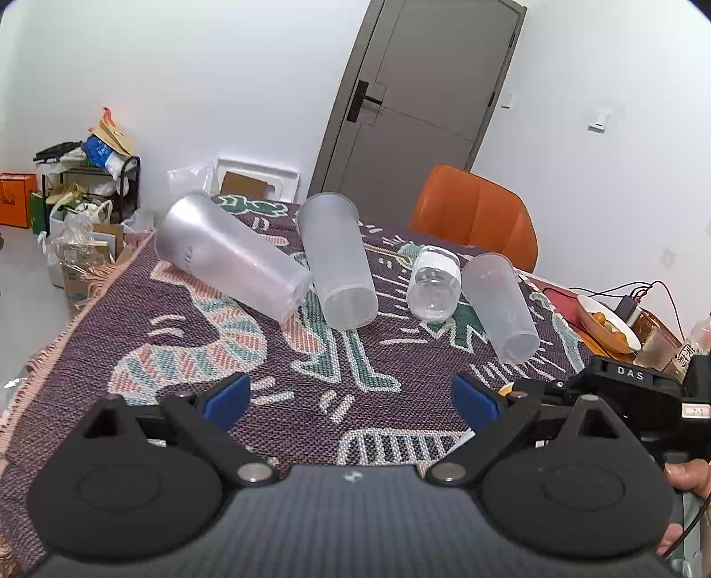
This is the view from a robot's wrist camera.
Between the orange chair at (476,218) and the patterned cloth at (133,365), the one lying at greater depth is the orange chair.
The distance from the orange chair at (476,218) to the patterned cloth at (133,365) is 97 cm.
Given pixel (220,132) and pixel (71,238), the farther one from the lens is pixel (220,132).
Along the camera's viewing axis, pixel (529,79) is 127 cm out.
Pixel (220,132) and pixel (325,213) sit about 147 cm from each other.
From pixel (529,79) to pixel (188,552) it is 195 cm.
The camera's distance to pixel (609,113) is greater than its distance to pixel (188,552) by 79 cm.
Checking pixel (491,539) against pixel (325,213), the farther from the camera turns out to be pixel (325,213).
